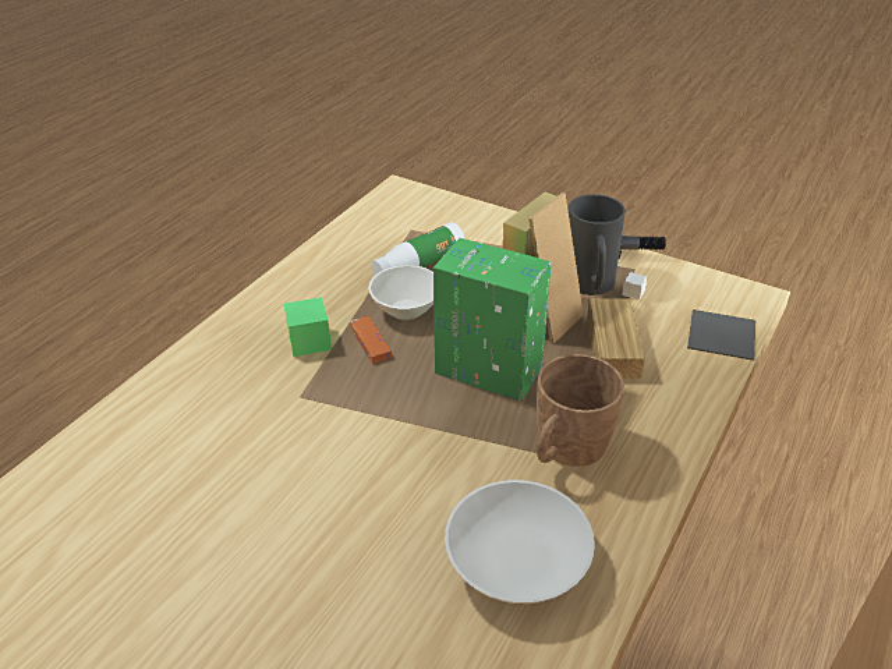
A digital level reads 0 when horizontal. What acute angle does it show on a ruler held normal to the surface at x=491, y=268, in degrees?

90°

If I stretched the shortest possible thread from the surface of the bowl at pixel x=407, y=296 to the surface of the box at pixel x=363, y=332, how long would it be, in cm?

1.8 cm

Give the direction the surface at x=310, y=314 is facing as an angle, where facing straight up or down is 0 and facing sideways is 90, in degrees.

0°

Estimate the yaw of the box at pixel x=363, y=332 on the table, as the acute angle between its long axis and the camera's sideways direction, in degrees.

65°

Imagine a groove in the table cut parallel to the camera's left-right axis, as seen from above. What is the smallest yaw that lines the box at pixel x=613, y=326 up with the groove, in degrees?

89°

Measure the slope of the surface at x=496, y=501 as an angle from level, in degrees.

50°

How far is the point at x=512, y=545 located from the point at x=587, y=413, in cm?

14.9 cm

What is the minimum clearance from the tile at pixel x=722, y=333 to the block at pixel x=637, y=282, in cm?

6.8 cm

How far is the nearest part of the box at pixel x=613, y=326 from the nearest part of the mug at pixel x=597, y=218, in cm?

1.8 cm

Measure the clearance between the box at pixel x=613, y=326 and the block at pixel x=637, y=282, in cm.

4.4 cm

